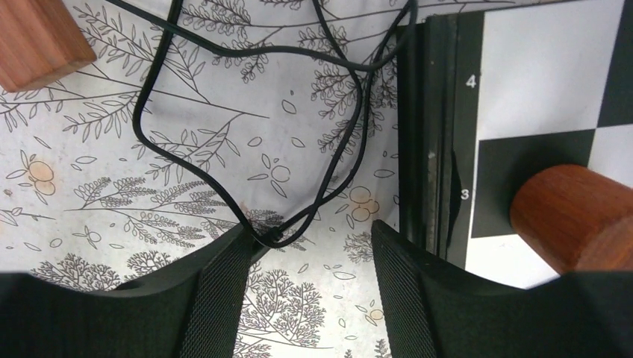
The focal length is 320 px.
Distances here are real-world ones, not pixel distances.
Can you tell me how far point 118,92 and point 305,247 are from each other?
104 millimetres

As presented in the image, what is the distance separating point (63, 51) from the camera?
10.9 cm

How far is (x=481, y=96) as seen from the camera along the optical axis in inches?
3.61

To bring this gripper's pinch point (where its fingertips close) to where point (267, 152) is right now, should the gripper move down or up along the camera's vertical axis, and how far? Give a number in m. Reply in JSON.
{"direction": "up", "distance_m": 0.031}

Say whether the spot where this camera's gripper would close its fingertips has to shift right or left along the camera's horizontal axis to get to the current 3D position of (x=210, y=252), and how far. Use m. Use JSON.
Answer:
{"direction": "left", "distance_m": 0.032}

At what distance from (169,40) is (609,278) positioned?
137 mm

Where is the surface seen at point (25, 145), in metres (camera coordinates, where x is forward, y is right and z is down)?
(0.136, -0.125, -0.016)

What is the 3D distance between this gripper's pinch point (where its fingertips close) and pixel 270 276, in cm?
3.9

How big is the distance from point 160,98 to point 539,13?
0.426ft

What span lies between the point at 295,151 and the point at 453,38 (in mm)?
73

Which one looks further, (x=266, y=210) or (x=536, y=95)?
(x=266, y=210)

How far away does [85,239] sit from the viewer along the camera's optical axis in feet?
0.504

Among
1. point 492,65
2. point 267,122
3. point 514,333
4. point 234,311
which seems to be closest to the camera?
point 514,333

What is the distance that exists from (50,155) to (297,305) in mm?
134

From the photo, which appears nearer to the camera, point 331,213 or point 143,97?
point 143,97

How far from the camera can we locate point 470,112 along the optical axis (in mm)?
93

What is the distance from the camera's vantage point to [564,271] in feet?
0.275

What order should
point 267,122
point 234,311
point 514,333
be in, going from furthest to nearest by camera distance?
point 267,122 → point 234,311 → point 514,333

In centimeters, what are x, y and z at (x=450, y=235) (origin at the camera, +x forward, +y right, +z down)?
(11.0, 4.5, 1.8)

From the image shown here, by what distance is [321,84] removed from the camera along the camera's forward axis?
0.414 ft

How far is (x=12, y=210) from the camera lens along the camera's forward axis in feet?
0.484

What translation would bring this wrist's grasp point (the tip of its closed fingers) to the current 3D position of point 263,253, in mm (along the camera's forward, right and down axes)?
(8, -25, 16)

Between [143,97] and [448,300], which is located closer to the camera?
[448,300]

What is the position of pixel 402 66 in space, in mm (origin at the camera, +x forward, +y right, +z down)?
(118, 31, -43)

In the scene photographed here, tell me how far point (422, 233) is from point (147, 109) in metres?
0.118

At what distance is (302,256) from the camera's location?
0.517 ft

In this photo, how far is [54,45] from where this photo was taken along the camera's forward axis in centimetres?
10.7
